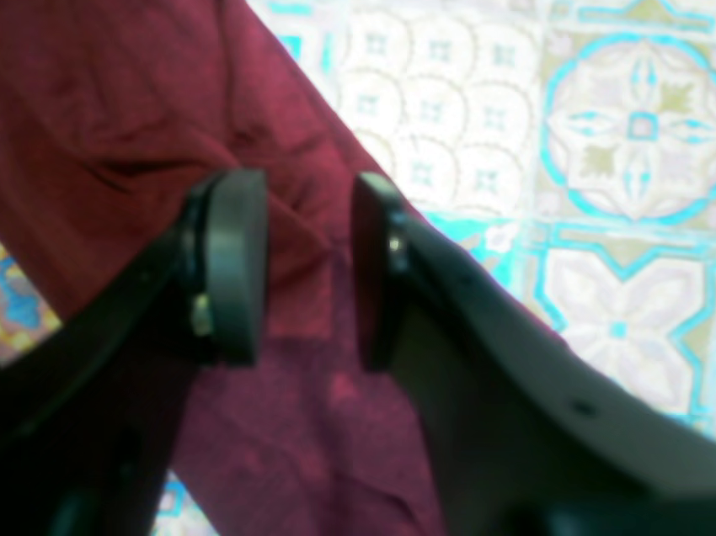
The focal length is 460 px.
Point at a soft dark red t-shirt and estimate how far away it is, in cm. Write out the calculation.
Location: (87, 78)
Opposite edges: (41, 291), (310, 84)
Apparent size = √((310 - 41)² + (291 - 84)²) = 339 px
Real size ≈ 14.7 cm
Depth = focal length · real size / apparent size = 460 · 14.7 / 339 = 19.9 cm
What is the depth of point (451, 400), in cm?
7.6
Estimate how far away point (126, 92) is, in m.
0.201
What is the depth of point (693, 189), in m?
0.200
